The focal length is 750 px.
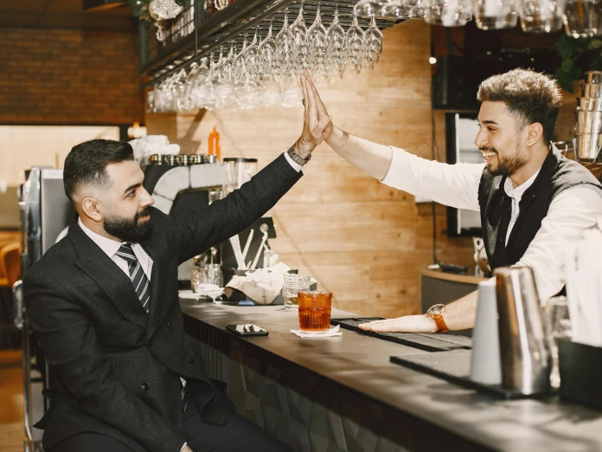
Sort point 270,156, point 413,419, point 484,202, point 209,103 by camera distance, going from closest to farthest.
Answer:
point 413,419, point 484,202, point 209,103, point 270,156

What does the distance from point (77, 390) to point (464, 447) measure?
4.08 ft

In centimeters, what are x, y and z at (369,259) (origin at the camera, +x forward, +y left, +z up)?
(531, -49, -24)

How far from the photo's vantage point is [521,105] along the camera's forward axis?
2469mm

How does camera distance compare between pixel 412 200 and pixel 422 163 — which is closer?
pixel 422 163

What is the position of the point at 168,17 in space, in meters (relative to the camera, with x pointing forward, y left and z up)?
(4.04, 0.71, 1.12)

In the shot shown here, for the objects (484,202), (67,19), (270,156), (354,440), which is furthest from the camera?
(67,19)

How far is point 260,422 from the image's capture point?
2.72 meters

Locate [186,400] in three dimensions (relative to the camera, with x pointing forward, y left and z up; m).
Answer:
(2.54, 0.39, -0.59)

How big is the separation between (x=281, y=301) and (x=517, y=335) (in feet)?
5.95

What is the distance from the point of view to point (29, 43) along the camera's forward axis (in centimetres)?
827

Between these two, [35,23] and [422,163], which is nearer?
[422,163]

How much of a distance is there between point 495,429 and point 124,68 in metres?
7.89

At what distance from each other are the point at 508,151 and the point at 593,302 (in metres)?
1.05

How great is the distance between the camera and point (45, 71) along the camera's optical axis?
27.3 ft

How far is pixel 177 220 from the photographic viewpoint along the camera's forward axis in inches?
107

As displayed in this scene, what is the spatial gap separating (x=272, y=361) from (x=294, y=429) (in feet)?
0.82

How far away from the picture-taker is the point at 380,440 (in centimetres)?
191

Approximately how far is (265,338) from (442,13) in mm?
1145

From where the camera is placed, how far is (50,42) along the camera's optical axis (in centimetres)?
831

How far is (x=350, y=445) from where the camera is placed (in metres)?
2.08

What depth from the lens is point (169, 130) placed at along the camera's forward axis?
472 cm

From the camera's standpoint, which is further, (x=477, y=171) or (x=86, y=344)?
(x=477, y=171)
